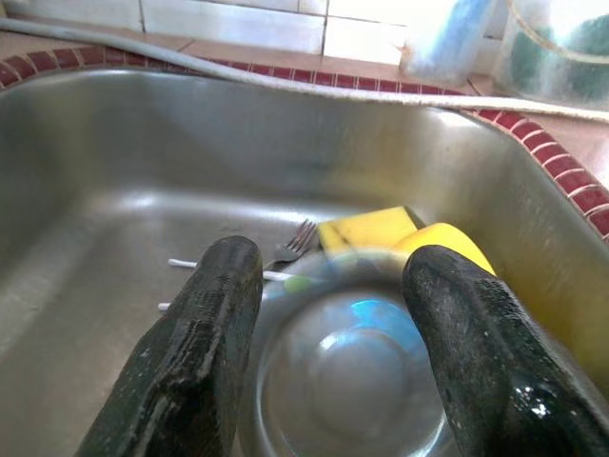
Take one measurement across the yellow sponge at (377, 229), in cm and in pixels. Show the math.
Real size ≈ 9.4 cm
Edge pixels: (321, 241), (413, 223)
Apparent size = sqrt((413 - 321)^2 + (241 - 223)^2) = 94 px
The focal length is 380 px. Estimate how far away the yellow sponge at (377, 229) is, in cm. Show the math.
Depth = focal length * real size / apparent size = 380 * 9.4 / 94 = 38.0 cm
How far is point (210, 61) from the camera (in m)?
0.343
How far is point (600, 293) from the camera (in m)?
0.192
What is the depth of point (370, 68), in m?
0.375
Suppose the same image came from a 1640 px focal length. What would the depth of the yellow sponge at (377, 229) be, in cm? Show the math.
Depth = focal length * real size / apparent size = 1640 * 9.4 / 94 = 164.0 cm
